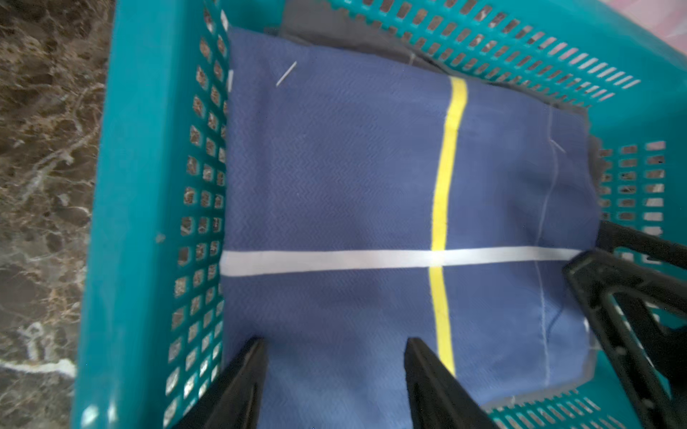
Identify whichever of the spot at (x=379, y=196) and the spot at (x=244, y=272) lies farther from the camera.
the spot at (x=379, y=196)
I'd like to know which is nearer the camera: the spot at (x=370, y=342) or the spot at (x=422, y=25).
the spot at (x=370, y=342)
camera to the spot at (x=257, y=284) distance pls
around 89 millimeters
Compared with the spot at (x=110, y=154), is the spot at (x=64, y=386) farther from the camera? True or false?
true
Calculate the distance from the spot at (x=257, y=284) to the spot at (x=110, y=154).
around 56 millimeters
